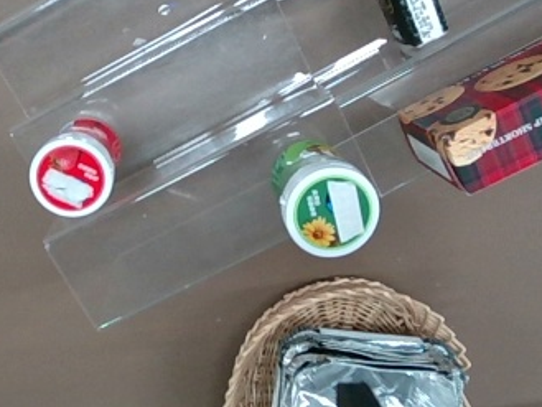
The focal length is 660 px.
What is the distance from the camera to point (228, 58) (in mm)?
551

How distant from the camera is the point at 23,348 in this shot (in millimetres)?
615

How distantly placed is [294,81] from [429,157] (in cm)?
15.6

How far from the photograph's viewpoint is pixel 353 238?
1.265 ft

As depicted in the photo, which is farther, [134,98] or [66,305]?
[66,305]

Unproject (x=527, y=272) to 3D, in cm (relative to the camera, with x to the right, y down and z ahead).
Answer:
(23.8, 6.3, 64.9)

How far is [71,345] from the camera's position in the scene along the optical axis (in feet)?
2.029

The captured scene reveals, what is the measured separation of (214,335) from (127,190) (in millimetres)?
176

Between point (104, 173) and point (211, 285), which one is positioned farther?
point (211, 285)

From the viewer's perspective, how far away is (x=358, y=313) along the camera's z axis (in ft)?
2.039

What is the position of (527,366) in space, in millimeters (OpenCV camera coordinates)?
(247, 157, 682)

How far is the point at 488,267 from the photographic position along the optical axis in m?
0.643

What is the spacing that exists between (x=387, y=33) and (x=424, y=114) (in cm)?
12.7

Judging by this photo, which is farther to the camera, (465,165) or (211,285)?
(211,285)

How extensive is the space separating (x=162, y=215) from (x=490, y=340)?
0.360m

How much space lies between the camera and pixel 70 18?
522 mm

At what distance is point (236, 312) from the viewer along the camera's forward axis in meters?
0.627

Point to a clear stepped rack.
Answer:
(320, 86)
